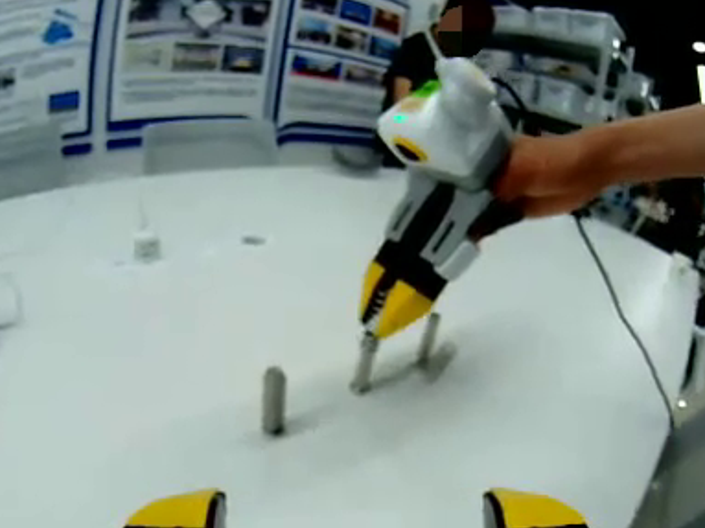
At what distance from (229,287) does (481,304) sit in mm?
329

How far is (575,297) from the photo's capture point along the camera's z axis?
0.604 m

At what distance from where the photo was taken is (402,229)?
0.984 feet

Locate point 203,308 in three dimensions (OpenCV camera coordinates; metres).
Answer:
(-0.162, 0.045, 0.402)

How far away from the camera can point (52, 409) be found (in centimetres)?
22.8

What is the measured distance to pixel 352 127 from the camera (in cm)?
267.6

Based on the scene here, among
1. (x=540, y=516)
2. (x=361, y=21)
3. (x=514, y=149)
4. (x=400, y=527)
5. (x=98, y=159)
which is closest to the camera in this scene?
(x=540, y=516)

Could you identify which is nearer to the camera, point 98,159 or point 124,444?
point 124,444

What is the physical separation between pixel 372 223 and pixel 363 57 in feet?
7.149

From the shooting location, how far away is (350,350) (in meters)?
0.372

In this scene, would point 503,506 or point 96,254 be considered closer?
point 503,506

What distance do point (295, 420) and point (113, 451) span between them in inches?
5.56

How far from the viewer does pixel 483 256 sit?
0.696m

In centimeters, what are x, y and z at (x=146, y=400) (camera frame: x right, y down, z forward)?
(-16.5, 10.4, 26.6)

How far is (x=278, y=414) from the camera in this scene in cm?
25.2

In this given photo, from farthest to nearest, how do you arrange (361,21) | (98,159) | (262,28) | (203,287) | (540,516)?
(361,21) > (262,28) > (98,159) > (203,287) > (540,516)

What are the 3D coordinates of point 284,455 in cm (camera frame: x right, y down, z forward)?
(-4.7, 13.1, 24.4)

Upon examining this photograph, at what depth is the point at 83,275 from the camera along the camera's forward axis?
0.426 m

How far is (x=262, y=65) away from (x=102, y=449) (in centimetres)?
233.2

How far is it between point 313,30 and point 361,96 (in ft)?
2.007

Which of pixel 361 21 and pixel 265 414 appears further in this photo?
pixel 361 21

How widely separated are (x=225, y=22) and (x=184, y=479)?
7.560 ft

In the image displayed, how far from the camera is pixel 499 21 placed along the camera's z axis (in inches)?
89.83
